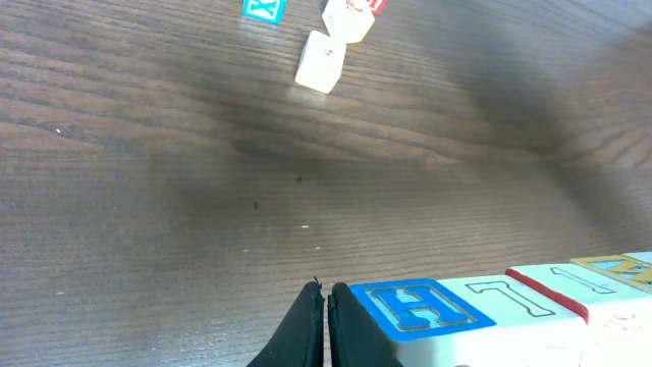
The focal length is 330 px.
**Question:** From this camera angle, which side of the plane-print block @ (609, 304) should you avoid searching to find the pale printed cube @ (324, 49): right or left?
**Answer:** right

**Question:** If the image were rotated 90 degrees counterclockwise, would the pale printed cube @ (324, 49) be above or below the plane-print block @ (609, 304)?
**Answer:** below

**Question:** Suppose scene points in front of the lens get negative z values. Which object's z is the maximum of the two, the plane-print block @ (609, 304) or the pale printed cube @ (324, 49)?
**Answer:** the plane-print block

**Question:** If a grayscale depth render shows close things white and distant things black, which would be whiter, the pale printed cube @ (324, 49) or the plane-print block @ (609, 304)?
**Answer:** the plane-print block

